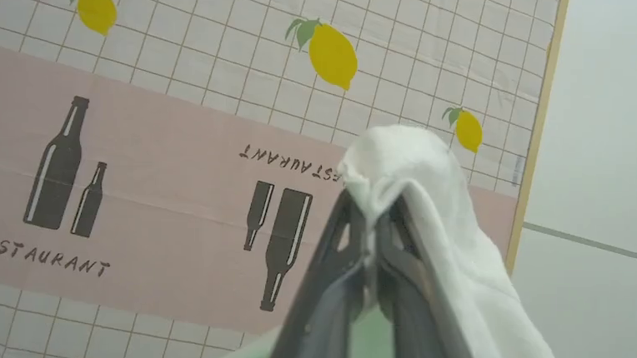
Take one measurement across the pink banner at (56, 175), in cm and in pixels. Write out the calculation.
True size: about 28.0 cm
Endpoints: (24, 288), (87, 73)
Size in pixels = sqrt((87 - 24)^2 + (288 - 73)^2) = 224 px
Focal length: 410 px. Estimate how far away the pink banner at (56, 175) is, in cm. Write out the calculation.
Distance = focal length * true size / size in pixels = 410 * 28.0 / 224 = 51.2 cm
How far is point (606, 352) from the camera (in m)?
0.787
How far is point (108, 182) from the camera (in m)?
0.517
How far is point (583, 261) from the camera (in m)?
0.773
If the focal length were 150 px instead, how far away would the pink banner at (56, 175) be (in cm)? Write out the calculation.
Distance = focal length * true size / size in pixels = 150 * 28.0 / 224 = 18.8 cm
